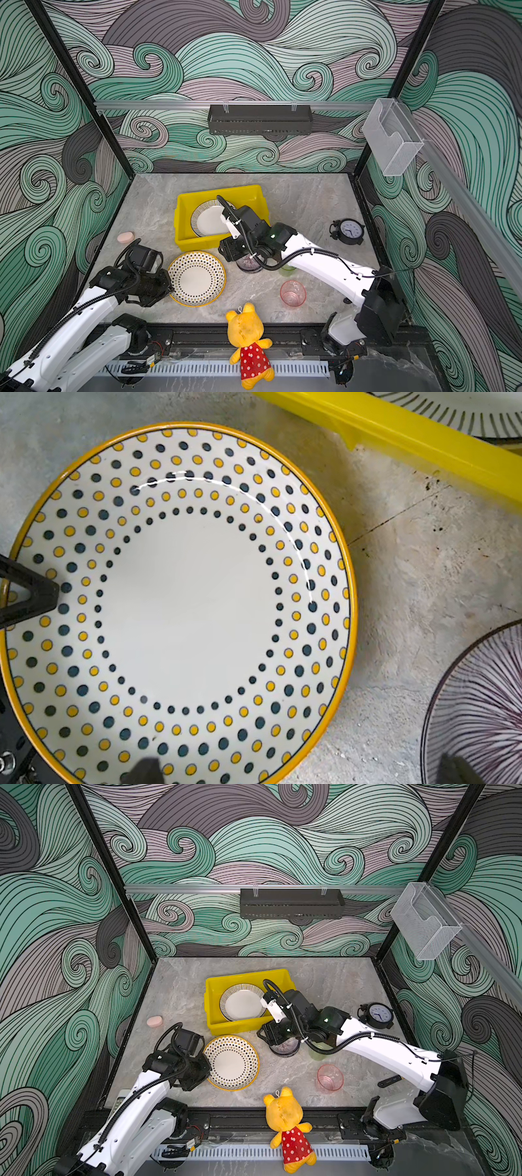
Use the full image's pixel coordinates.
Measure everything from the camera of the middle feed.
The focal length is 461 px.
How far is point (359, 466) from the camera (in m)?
0.304
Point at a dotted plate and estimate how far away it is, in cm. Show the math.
Location: (184, 613)
Endpoints: (62, 595), (353, 654)
Apparent size = √((353 - 62)² + (654 - 595)²) = 297 px
Physical size ≈ 18.2 cm
Depth = focal length · physical size / apparent size = 461 · 18.2 / 297 = 28.2 cm
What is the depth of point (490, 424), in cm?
24.1
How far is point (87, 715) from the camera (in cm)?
27.0
